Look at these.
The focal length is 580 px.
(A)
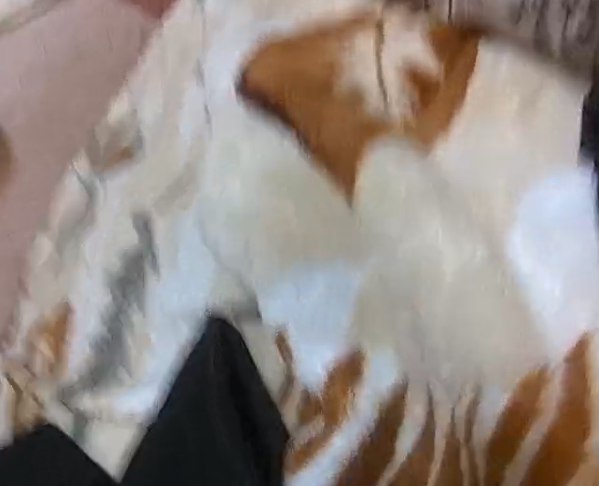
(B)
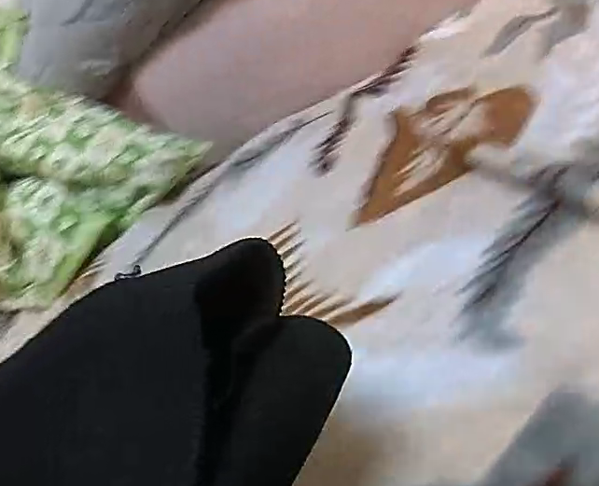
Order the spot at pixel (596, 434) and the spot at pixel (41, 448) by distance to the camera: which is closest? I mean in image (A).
spot at pixel (596, 434)
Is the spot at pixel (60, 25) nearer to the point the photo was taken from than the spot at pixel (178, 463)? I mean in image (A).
no
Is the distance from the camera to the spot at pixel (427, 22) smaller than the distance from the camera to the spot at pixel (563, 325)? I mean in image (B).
no
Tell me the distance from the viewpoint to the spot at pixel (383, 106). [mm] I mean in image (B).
459
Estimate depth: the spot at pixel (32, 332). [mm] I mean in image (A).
464
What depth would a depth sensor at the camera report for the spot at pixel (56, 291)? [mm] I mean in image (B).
626
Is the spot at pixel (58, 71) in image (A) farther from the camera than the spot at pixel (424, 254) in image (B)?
yes
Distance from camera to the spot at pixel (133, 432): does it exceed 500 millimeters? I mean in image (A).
no
